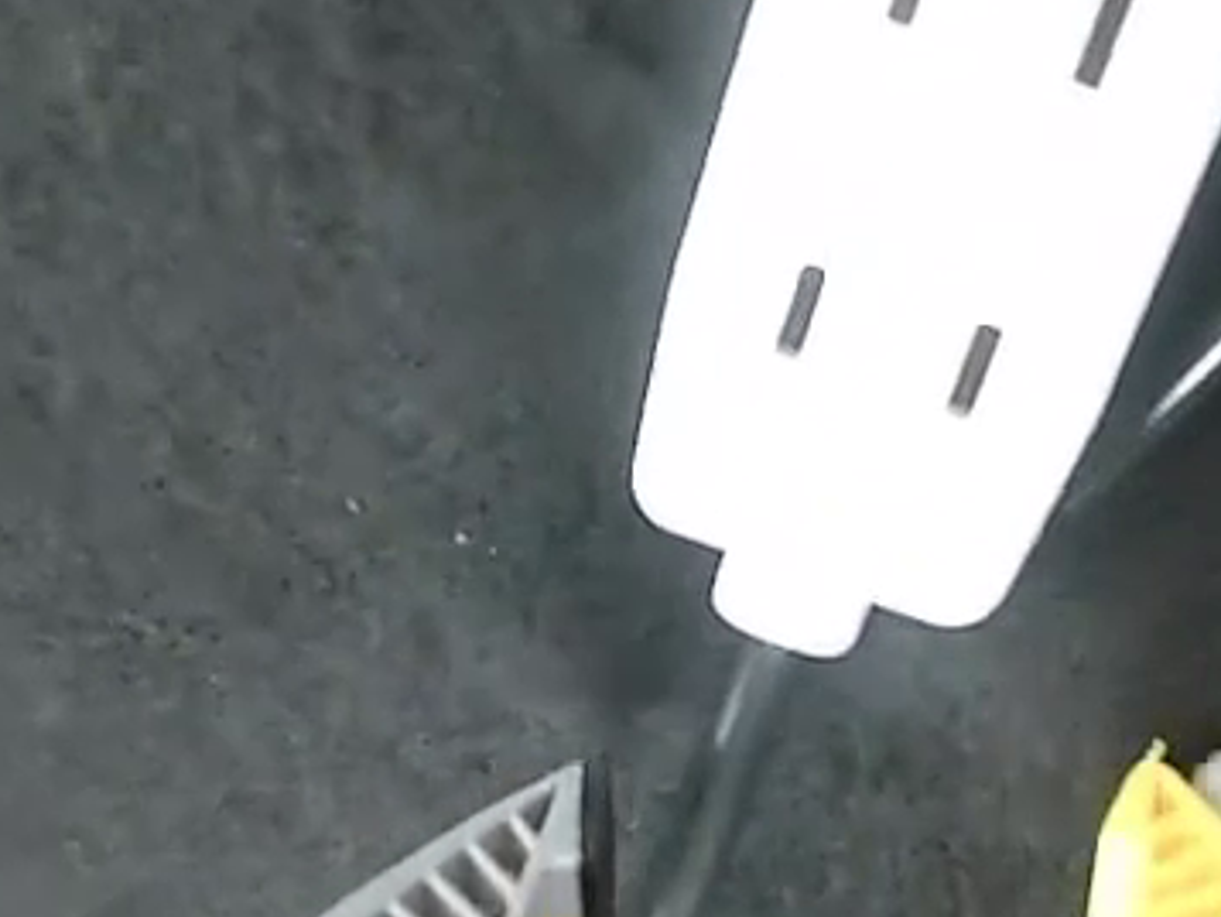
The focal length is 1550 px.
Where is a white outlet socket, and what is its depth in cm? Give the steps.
Location: (959, 210)
Edges: (702, 170), (1145, 312)
Span in pixels = √((1145 − 702)² + (312 − 170)²) = 465 px
Actual span ≈ 3.0 cm
Depth = focal length × actual span ÷ span in pixels = 1550 × 3.0 ÷ 465 = 10.0 cm
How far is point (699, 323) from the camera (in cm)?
10.7
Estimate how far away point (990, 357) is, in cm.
10.4
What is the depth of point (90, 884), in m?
0.148
